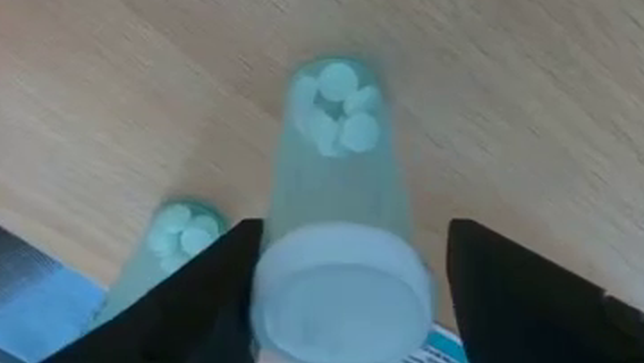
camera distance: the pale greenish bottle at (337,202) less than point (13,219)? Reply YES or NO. YES
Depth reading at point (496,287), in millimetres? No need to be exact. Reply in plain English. Approximately 88 mm.
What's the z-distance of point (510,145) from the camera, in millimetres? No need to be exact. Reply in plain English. About 135 mm.
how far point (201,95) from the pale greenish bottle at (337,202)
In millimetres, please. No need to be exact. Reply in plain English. Best guess: 62 mm.
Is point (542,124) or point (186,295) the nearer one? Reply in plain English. Point (186,295), by the look of it.
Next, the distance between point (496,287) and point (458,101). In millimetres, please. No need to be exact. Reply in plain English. Roughly 54 mm in a straight line.
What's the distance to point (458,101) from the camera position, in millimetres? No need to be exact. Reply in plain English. 129 mm or so.
